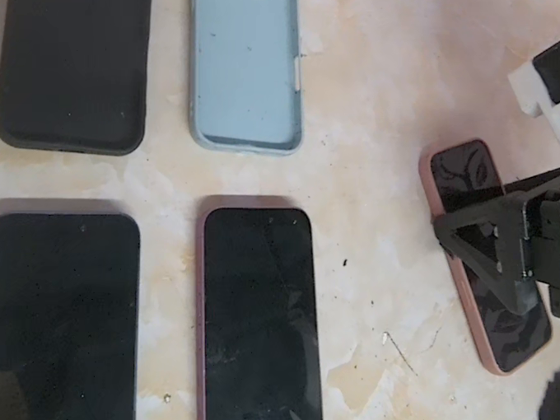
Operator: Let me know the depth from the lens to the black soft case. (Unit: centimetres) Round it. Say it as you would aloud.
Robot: twenty-nine centimetres
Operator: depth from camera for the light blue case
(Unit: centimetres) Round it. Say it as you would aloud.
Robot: thirty-four centimetres
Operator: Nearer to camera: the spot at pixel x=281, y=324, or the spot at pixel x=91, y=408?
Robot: the spot at pixel x=91, y=408
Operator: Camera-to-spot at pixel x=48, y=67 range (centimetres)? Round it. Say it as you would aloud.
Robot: twenty-eight centimetres
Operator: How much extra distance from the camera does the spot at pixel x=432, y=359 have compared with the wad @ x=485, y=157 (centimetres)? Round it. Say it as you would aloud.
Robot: not in the image
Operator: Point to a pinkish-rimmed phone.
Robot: x=262, y=364
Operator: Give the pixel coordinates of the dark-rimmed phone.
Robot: x=60, y=391
